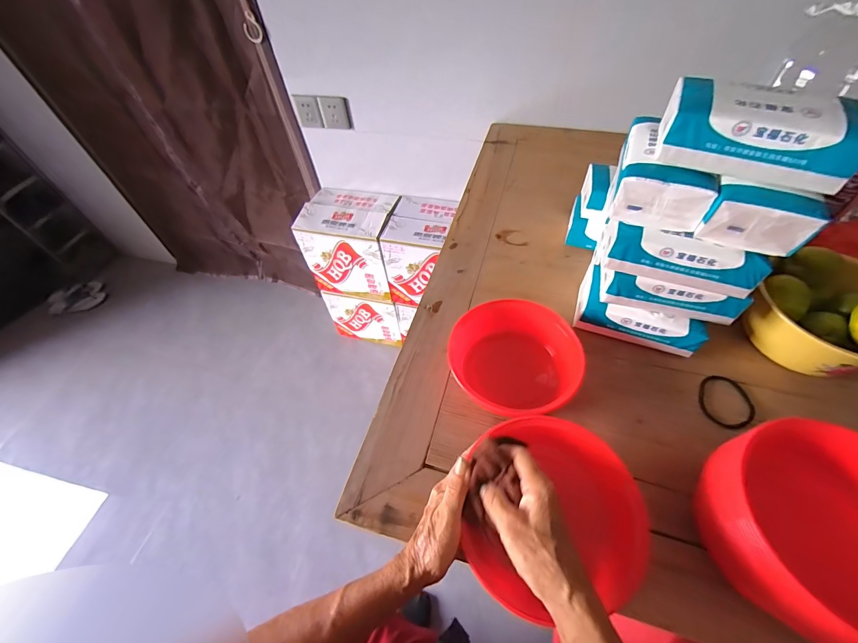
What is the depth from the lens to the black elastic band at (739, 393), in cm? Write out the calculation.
Edges: (698, 405), (755, 405)
Real size parallel to the image plane: about 7.3 cm
Apparent size = 755 - 698 = 57 px
Focal length: about 360 px
Depth = focal length * real size / apparent size = 360 * 7.3 / 57 = 46.1 cm
